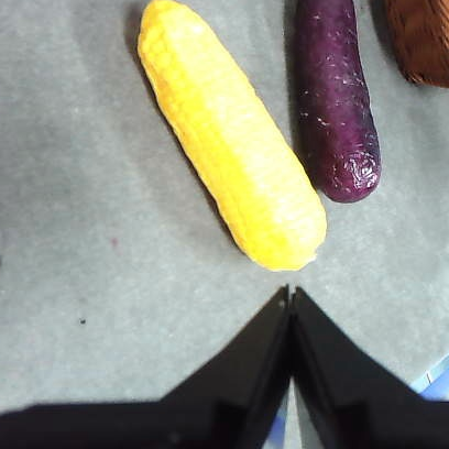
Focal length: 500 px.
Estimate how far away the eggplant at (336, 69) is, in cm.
28.0
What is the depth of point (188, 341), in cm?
22.1
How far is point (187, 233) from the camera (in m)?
0.228
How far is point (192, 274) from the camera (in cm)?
22.7
